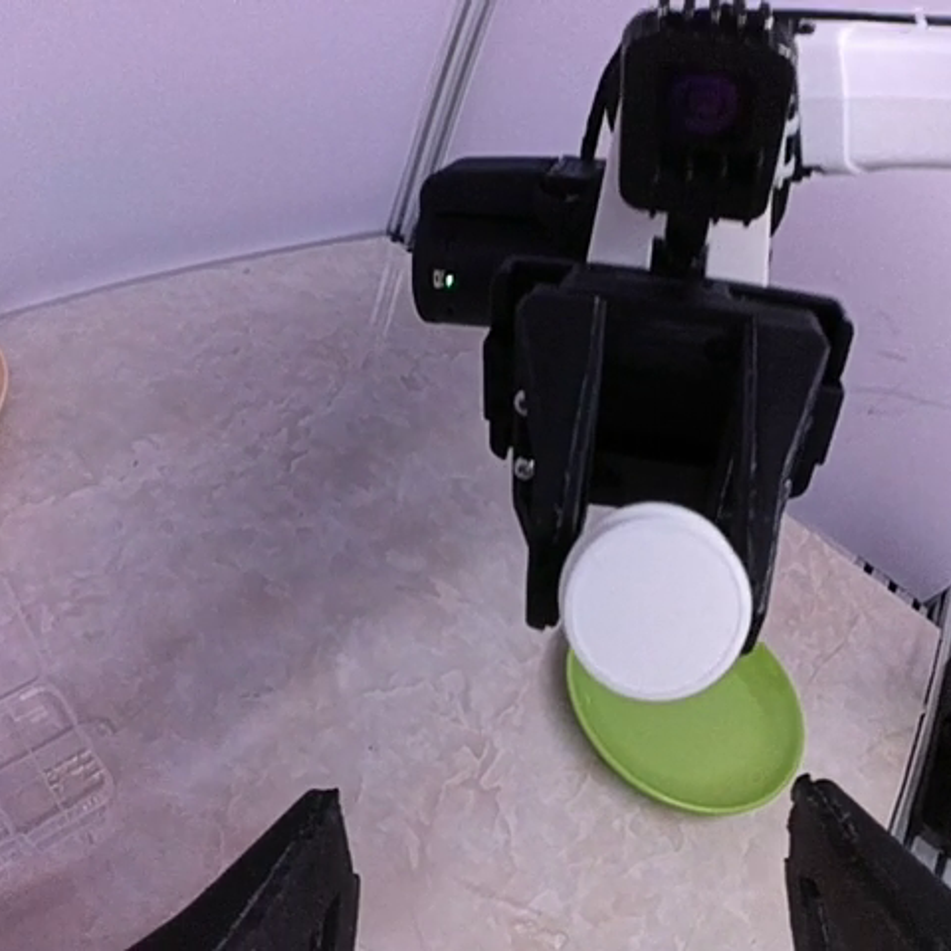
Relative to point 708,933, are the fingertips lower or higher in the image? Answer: Higher.
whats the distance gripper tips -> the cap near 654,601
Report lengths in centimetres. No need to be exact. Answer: Approx. 4 cm.
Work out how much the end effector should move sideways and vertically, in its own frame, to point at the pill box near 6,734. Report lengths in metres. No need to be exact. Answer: Left 0.25 m; down 0.12 m.
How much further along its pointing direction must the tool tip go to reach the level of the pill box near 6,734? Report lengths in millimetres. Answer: Approx. 94 mm.
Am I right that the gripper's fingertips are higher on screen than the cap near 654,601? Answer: No.
